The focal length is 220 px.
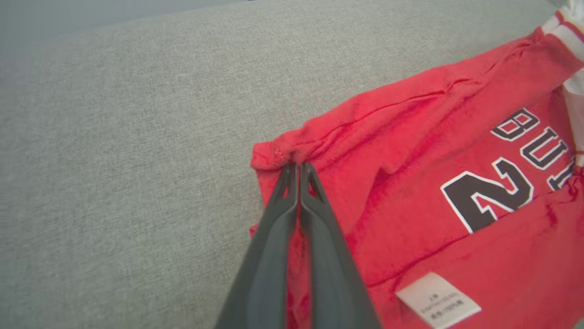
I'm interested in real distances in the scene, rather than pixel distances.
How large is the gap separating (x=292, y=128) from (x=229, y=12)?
0.486 ft

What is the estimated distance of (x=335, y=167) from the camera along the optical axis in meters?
0.136

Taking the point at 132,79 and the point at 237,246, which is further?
the point at 132,79

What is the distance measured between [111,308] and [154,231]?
4.2cm

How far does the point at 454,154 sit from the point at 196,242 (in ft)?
0.629

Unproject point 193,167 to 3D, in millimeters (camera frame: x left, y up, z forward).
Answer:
(64, -5, 147)

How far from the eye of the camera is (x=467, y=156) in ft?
0.557

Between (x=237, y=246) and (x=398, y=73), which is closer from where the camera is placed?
(x=237, y=246)

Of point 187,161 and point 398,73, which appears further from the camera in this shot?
point 398,73

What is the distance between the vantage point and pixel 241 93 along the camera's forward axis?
175mm

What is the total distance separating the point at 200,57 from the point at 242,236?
0.498 ft

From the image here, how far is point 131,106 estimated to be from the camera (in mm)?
162

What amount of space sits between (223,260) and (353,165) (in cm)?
9.5

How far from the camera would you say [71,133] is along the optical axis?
14.9 centimetres

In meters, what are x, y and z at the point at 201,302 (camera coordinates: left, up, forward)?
(0.048, -0.076, 0.118)

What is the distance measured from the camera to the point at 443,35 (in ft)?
0.763

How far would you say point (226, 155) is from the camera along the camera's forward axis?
152 millimetres

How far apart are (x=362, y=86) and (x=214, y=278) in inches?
7.00

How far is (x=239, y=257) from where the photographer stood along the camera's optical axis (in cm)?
12.8

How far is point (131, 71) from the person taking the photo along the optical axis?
0.176 metres

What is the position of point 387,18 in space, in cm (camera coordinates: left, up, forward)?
(-10.5, 15.3, 23.7)
